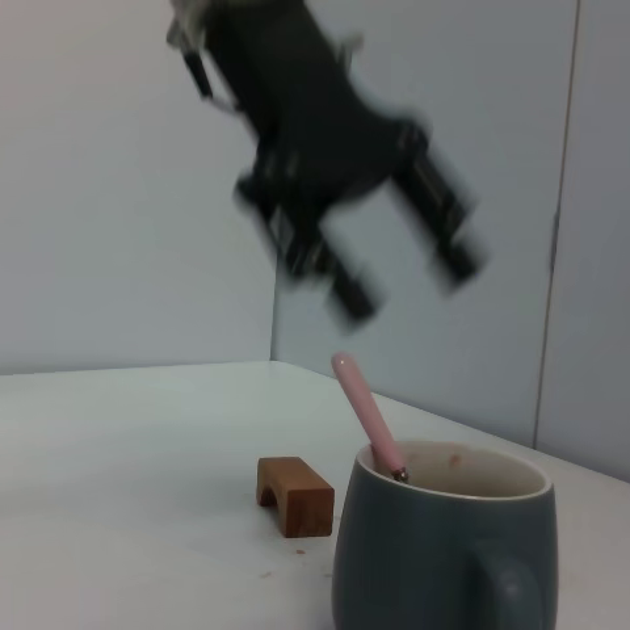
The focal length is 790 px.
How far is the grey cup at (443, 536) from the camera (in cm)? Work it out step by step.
Physical size ≈ 8.2 cm
Endpoints: (339, 536), (555, 536)
Size in the image = 555 − 339 = 216 px
Distance from the camera = focal length × physical size / size in the image = 790 × 8.2 / 216 = 30.0 cm
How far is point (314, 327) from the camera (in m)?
0.943
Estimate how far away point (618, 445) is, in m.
0.623
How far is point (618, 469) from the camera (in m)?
0.622
